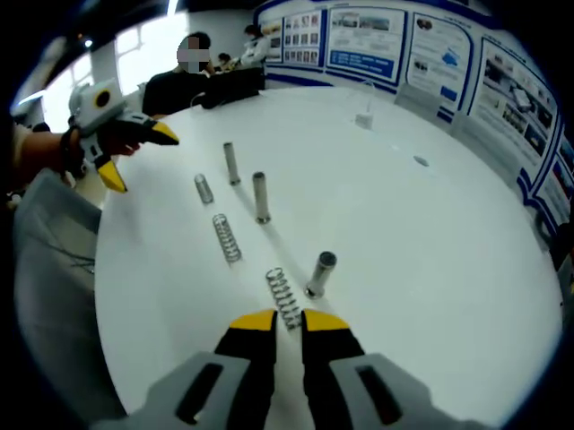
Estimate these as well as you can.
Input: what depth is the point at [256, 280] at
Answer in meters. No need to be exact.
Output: 0.16 meters.
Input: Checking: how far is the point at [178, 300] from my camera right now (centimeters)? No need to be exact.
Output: 14 centimeters.
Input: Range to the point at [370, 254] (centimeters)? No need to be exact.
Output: 18 centimeters.
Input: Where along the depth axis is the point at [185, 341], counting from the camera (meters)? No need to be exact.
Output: 0.11 meters.
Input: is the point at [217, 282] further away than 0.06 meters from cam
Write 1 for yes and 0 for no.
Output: 1
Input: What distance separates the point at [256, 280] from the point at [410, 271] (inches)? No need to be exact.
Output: 6 inches.
